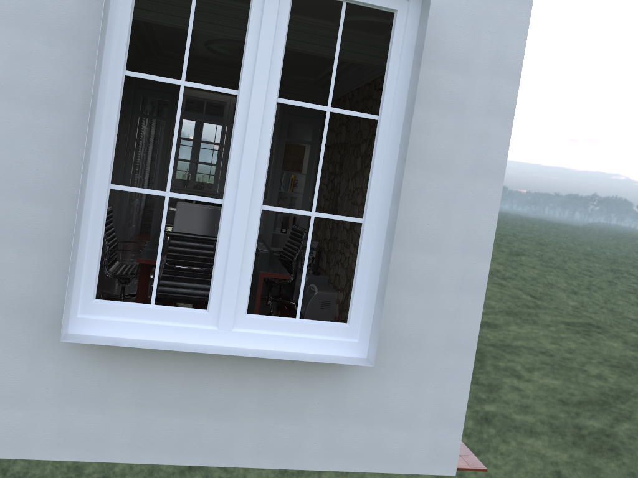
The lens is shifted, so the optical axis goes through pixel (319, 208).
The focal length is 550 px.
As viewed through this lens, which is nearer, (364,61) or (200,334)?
(200,334)

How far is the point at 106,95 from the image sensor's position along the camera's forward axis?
2585 millimetres

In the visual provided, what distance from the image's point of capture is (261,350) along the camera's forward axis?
2.80 m

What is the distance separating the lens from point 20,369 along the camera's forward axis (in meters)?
2.72

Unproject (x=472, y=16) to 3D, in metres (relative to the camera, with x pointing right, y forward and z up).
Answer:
(0.85, 3.05, 1.06)

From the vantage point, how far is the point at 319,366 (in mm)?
3028

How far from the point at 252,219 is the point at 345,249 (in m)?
3.53

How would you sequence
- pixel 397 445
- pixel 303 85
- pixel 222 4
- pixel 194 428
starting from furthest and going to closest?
1. pixel 303 85
2. pixel 222 4
3. pixel 397 445
4. pixel 194 428

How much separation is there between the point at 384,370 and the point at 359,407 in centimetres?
25

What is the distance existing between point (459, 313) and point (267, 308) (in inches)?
148

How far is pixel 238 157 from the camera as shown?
274 centimetres

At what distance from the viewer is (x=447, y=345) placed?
10.4 ft

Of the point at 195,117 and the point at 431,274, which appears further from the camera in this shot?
the point at 195,117

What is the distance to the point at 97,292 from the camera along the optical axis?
6.14m

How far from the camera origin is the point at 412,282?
3099mm

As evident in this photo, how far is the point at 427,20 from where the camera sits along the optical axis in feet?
9.00

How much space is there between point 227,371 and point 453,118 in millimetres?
1847

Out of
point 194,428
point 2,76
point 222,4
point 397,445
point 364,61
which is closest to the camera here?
point 2,76

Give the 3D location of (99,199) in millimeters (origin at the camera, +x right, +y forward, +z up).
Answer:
(-1042, 2624, 41)

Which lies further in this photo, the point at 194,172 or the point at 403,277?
the point at 194,172

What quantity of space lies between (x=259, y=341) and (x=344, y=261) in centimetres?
340

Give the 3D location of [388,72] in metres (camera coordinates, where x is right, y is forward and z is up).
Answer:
(0.36, 2.86, 0.70)

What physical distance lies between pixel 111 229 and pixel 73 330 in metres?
3.08
